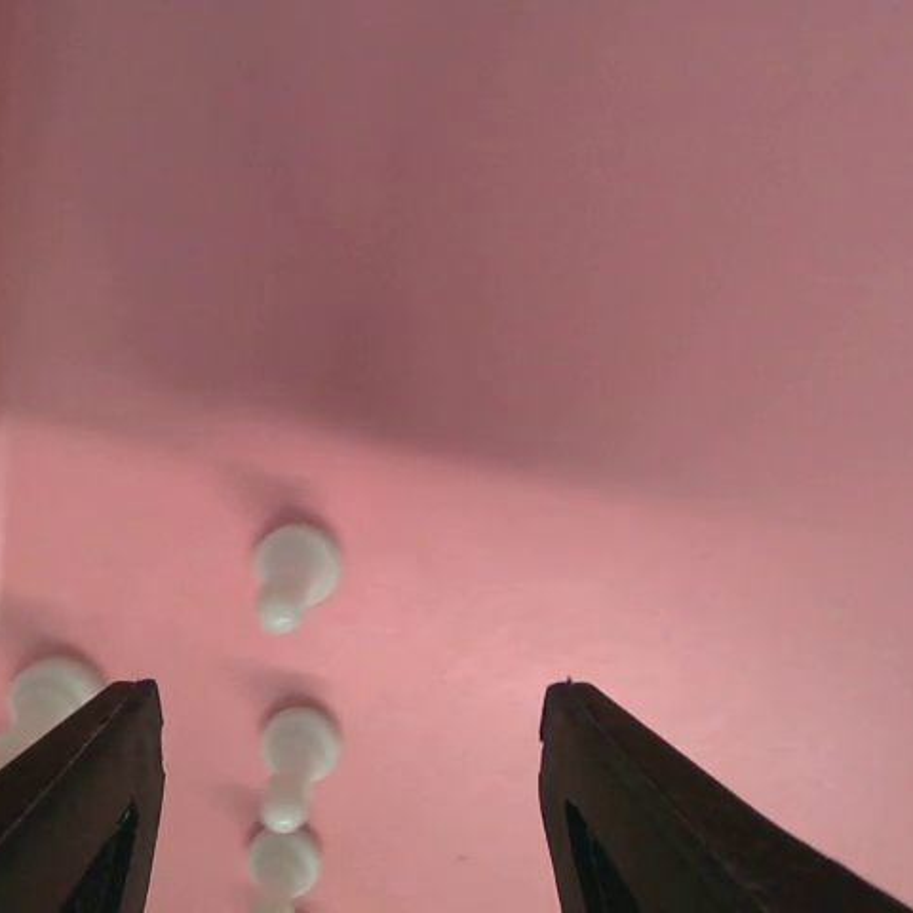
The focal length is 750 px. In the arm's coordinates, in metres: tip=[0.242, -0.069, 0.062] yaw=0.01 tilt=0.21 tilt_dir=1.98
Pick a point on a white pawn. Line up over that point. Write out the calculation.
White pawn: pixel (303, 742)
Going straight down, the gripper lands at: (374, 581)
Error right in the image ≈ -0.014 m
Error up in the image ≈ -0.034 m
Image right, in the arm's axes = (cos(yaw), sin(yaw)) = (cos(0.01), sin(0.01)) = (1.000, 0.010)
Image up, in the arm's axes = (-sin(yaw), cos(yaw)) = (-0.010, 1.000)
Move = error right × image right + error up × image up = -0.014 × (1.000, 0.010) + (-0.034) × (-0.010, 1.000) = (-0.014, -0.034) m
Target = tip + move = (0.242, -0.069) + (-0.014, -0.034) = (0.228, -0.103) m
Length of the move = √((-0.014)² + (-0.034)²) = 0.037 m
Lined up before moving (within 0.02 m)? 0.037 ≥ 0.02, so no
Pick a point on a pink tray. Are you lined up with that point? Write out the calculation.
Pink tray: pixel (569, 299)
Going straight down, the gripper lands at: (374, 581)
Error right in the image ≈ 0.033 m
Error up in the image ≈ 0.053 m
Image right, in the arm's axes = (cos(yaw), sin(yaw)) = (cos(0.01), sin(0.01)) = (1.000, 0.010)
Image up, in the arm's axes = (-sin(yaw), cos(yaw)) = (-0.010, 1.000)
Move = error right × image right + error up × image up = 0.033 × (1.000, 0.010) + 0.053 × (-0.010, 1.000) = (0.032, 0.053) m
Target = tip + move = (0.242, -0.069) + (0.032, 0.053) = (0.274, -0.016) m
Length of the move = √(0.032² + 0.053²) = 0.062 m
Lined up (within 0.02 m)? 0.062 ≥ 0.02, so no
